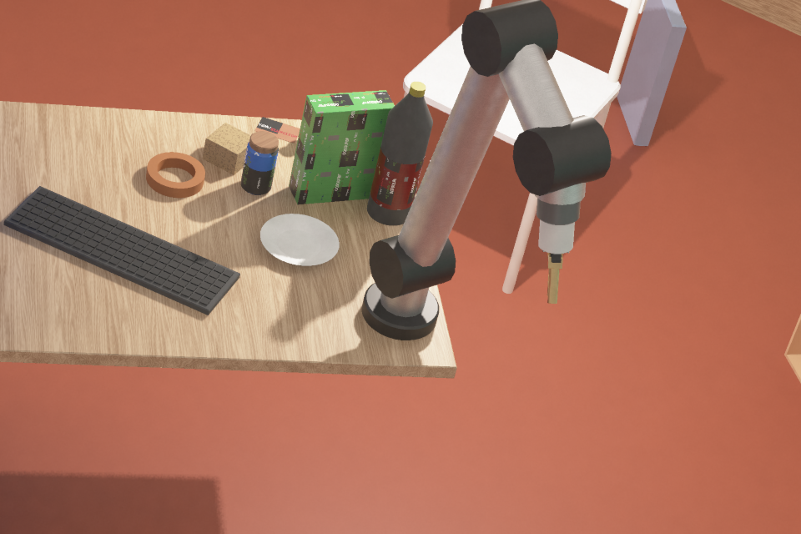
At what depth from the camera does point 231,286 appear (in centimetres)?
416.2

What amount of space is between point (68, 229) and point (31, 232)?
7.0 cm

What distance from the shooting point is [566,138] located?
3.599 m

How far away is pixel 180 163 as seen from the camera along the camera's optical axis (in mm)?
4400

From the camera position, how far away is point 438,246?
4.027 meters

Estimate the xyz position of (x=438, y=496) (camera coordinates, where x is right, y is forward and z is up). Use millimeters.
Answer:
(86, 5056, -522)

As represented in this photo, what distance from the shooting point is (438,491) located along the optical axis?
507.0 centimetres

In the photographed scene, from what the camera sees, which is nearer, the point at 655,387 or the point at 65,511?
the point at 65,511

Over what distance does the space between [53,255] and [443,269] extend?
72.6 cm

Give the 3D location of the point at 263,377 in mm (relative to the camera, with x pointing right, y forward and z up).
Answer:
(-323, 5246, -260)

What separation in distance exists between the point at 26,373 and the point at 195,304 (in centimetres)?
113.8

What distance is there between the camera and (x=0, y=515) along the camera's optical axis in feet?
15.640

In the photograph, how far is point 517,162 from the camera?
365.4 centimetres

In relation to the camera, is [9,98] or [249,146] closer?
[249,146]

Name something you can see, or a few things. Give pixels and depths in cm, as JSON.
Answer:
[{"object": "keyboard", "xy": [123, 249], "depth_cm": 416.5}, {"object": "card", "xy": [279, 129], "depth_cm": 456.6}]

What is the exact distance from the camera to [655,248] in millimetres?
5908

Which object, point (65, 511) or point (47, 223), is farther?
point (65, 511)

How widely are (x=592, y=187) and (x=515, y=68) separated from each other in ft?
8.019
